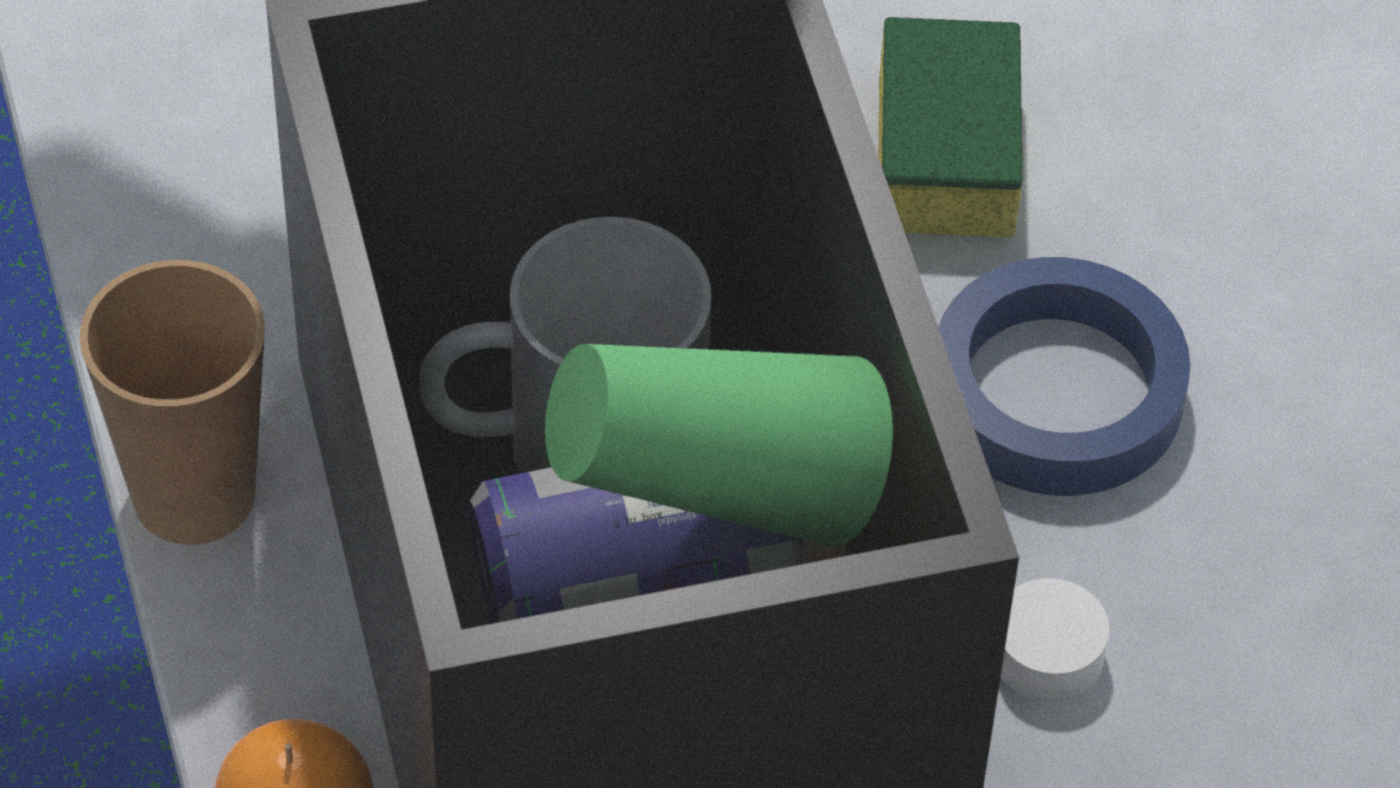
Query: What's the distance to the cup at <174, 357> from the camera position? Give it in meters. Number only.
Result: 1.59
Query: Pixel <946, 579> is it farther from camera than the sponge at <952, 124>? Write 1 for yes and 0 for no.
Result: 0
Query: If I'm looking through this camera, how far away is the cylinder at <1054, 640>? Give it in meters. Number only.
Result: 1.56
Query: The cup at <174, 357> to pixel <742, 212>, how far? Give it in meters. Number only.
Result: 0.24
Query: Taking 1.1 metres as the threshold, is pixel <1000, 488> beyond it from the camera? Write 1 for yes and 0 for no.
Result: 1
